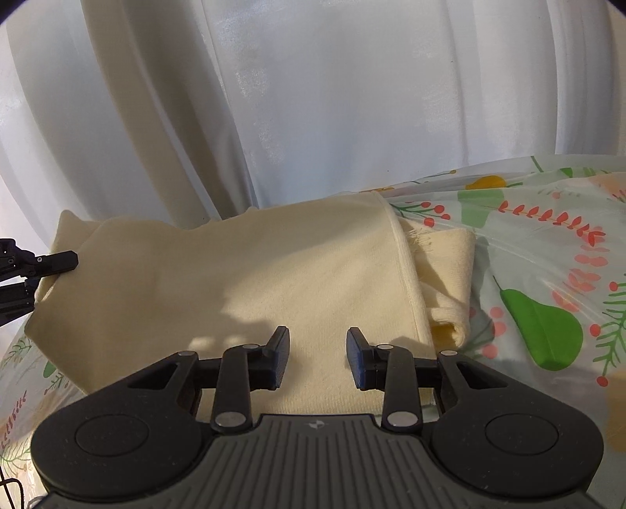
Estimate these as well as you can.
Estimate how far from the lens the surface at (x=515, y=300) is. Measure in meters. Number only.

0.190

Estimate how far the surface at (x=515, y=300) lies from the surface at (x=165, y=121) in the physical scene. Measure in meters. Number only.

0.457

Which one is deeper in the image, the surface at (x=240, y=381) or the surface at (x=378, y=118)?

surface at (x=378, y=118)

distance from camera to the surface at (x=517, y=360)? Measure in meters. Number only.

0.153

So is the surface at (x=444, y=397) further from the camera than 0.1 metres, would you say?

no

